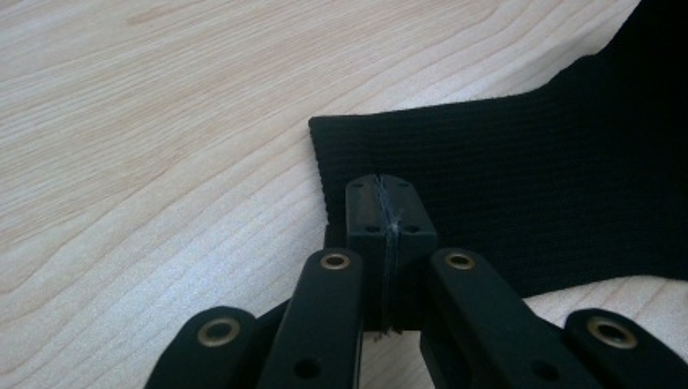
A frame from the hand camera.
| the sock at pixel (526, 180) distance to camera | 4.0 inches |
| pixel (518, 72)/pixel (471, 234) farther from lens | pixel (518, 72) |
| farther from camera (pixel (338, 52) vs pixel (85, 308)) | pixel (338, 52) |
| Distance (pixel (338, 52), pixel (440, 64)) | 1.7 inches |
